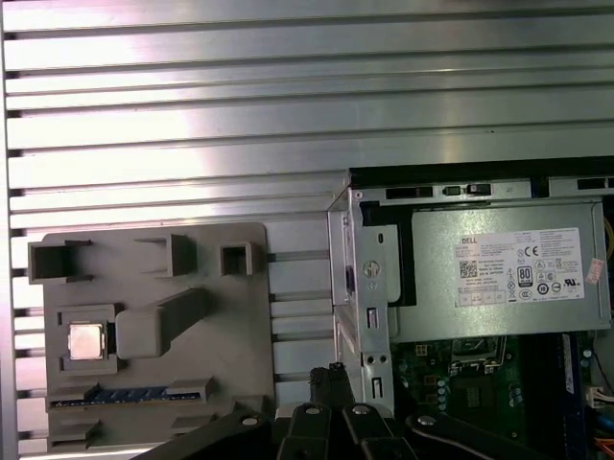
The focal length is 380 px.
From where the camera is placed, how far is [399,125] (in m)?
0.39

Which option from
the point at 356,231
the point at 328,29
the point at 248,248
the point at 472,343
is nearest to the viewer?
the point at 356,231

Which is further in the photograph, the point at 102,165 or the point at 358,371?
the point at 102,165

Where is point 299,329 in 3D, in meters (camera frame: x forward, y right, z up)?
(0.377, -0.008, -0.094)

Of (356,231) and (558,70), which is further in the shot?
(558,70)

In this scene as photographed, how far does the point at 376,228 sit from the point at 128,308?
0.904ft

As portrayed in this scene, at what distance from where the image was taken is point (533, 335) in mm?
363

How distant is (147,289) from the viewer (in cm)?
36.9

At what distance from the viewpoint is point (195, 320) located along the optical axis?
0.34 meters

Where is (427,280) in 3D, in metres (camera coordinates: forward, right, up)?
(0.222, 0.070, -0.027)

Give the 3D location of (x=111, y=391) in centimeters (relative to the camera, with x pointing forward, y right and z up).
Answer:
(35.9, -18.7, -15.0)

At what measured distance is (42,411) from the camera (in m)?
0.37

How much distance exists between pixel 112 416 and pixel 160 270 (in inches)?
5.84

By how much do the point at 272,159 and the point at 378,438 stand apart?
0.32 metres

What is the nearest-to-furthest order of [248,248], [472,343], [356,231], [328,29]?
[356,231] < [248,248] < [472,343] < [328,29]

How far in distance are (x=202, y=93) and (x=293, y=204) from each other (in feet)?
0.48

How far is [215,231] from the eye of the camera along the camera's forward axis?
0.37 m

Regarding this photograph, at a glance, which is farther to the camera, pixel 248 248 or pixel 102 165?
pixel 102 165

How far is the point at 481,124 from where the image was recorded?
39.0cm

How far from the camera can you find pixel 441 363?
35.9 cm

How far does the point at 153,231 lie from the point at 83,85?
0.548ft

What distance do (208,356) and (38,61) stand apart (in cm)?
34.5

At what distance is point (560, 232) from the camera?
22.5cm
